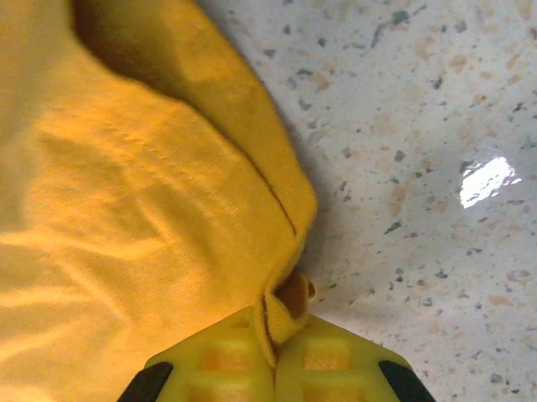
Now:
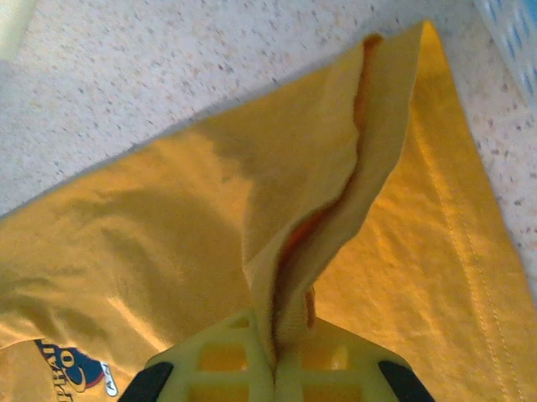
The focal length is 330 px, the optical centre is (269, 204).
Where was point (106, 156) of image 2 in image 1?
out of view
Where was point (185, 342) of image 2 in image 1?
on the gripper
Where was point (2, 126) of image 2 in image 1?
out of view
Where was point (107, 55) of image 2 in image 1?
out of view
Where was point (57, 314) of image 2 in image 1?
out of view
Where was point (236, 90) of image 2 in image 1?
out of view
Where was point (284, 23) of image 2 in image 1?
out of view
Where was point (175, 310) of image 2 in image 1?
out of view
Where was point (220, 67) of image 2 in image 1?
out of view
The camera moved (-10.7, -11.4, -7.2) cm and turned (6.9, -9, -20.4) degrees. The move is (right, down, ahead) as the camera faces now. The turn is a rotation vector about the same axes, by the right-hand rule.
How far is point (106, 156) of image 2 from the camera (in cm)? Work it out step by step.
Same point in image 1: out of view, so can't triangulate
Depth ≈ 26.5 cm
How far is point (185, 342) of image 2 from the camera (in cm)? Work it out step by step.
Same point in image 1: it moves with the camera, so can't triangulate
Depth ≈ 7.0 cm
